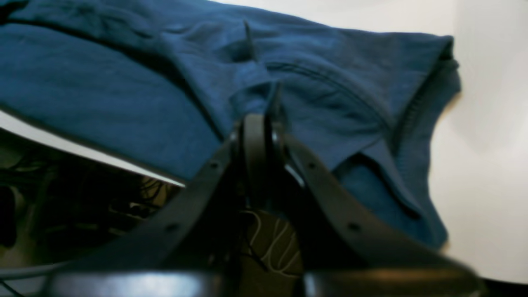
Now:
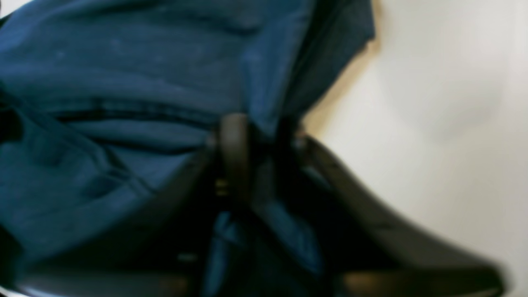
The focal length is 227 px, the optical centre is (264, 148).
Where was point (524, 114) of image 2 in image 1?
[518, 155]
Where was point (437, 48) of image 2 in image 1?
[472, 108]
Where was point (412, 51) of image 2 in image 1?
[459, 106]
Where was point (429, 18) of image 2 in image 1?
[470, 93]
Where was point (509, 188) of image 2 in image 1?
[505, 192]
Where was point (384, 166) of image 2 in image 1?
[435, 159]
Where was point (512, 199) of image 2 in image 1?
[507, 199]
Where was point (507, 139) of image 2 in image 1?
[507, 165]
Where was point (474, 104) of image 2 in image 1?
[490, 141]
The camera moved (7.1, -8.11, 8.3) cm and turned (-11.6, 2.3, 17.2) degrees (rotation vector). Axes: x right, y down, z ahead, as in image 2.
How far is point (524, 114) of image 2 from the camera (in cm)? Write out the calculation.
Match in image 1: (518, 155)
Lens distortion: too large to triangulate
Depth by eye: about 11.0 cm
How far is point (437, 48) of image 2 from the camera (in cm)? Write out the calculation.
Match in image 1: (472, 108)
Lens distortion: small
Corrected for the turn = (472, 108) rotated by (11.6, -2.3, -17.2) degrees = (444, -2)
Parallax in y = -2 - 48 = -50 px
Pixels from centre = -2 - 148 = -150 px
Depth = (focal length * move down - pixels from centre * move ahead) / parallax = (227 * (-8.11) - (-150) * 8.3) / (-50) = (-1840.97 - (-1245)) / (-50) = -595.97 / (-50) = 11.9 cm
